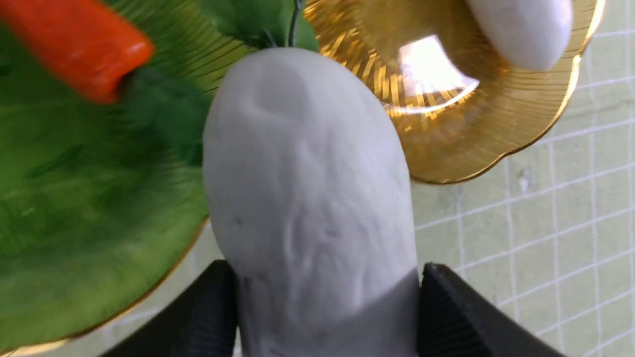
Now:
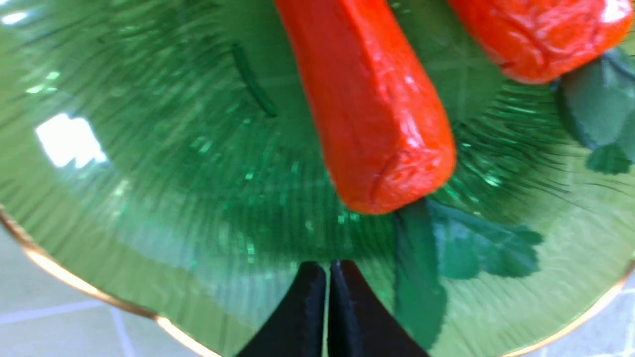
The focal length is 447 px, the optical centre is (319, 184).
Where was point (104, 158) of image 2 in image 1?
out of view
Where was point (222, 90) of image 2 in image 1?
out of view
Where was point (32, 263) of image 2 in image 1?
out of view
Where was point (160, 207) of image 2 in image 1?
out of view
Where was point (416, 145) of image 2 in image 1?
out of view
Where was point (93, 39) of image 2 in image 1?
out of view
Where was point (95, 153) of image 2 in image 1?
out of view
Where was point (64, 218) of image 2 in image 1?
out of view
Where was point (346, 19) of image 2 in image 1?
out of view
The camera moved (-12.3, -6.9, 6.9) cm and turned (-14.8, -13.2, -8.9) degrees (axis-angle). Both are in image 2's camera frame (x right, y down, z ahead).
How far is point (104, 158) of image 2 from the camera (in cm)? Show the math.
In image 1: out of view, so can't triangulate
Depth ≈ 13.9 cm
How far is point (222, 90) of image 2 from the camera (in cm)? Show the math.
In image 1: out of view, so can't triangulate
Depth ≈ 15.0 cm
